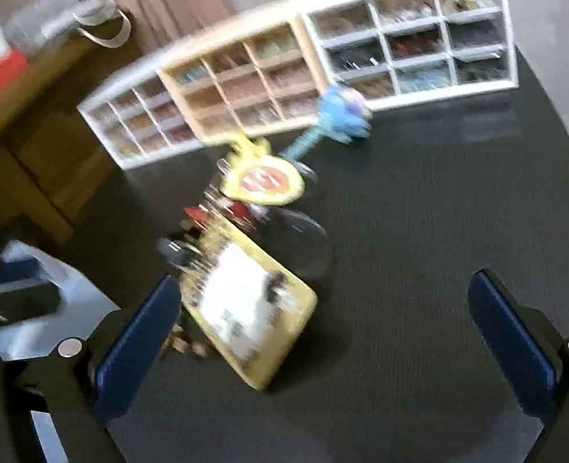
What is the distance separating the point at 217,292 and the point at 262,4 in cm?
81.2

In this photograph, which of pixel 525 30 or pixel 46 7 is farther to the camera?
pixel 525 30

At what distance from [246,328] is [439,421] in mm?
114

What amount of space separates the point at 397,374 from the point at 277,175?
15.2 cm

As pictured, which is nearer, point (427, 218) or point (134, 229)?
point (427, 218)

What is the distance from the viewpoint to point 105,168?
629mm

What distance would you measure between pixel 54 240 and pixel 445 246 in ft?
2.00

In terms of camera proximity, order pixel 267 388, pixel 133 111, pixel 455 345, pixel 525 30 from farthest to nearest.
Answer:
pixel 525 30
pixel 133 111
pixel 267 388
pixel 455 345

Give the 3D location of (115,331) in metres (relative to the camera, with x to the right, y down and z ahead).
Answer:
(-0.045, 0.028, 0.084)

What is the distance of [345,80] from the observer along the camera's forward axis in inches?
12.28

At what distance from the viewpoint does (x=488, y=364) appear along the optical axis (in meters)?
0.14

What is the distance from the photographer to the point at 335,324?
198mm

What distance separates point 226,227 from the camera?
0.23m

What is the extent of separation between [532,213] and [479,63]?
16.3cm

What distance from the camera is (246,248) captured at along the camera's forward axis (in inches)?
8.36

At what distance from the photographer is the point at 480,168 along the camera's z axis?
0.22 m

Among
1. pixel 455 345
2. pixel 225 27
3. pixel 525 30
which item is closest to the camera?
pixel 455 345

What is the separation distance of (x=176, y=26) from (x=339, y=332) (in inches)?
32.11

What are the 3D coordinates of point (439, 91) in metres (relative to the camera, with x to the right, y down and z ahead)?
(0.145, -0.129, 0.291)

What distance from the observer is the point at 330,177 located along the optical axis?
288 millimetres

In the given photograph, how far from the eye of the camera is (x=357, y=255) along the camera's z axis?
8.81 inches

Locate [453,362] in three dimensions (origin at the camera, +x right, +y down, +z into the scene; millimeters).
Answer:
(80, 68, 152)

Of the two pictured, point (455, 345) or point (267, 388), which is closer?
point (455, 345)
